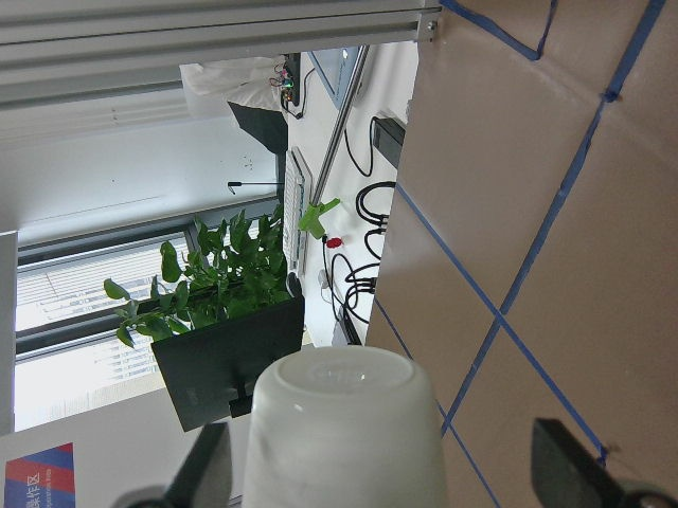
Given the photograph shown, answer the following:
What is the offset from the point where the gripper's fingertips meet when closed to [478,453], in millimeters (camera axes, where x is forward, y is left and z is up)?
(474, -165, -200)

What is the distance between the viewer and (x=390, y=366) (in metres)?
0.151

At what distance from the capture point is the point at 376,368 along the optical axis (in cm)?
15.1

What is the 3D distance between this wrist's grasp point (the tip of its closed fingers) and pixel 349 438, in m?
0.033

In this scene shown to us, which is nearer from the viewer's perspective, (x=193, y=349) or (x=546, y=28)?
(x=546, y=28)

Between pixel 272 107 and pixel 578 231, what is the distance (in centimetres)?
141.9

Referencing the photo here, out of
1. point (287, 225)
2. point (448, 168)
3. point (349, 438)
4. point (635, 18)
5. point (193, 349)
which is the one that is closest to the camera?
point (349, 438)

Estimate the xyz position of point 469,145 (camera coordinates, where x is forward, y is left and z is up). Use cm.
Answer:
(49.8, -13.0, 11.0)

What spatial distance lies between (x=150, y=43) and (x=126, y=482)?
94.32 inches

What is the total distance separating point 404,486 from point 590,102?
12.84 inches

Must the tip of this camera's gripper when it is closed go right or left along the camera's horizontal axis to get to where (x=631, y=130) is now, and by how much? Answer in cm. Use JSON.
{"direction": "right", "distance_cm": 18.4}

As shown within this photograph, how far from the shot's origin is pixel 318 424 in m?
0.132

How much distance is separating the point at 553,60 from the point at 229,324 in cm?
77.9

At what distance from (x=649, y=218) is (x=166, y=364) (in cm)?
90.6

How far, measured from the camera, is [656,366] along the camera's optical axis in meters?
0.357

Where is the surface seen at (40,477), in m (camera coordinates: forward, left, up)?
(2.270, 1.394, -1.040)

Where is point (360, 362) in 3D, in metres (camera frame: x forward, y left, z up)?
(0.155, -0.006, -0.034)

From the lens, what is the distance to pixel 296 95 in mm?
1193

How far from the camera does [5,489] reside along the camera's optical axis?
2.226m

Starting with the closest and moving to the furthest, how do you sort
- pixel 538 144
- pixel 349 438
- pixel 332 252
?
1. pixel 349 438
2. pixel 538 144
3. pixel 332 252

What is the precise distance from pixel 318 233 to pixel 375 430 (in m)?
1.003

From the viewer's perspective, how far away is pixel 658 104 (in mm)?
310

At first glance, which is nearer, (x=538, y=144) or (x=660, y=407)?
(x=660, y=407)

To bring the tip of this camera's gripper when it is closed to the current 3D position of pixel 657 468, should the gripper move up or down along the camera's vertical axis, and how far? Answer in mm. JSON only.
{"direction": "down", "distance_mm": 108}

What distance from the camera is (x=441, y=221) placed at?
0.584 metres

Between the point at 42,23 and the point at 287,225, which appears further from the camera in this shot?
the point at 287,225

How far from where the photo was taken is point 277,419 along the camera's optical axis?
137 mm
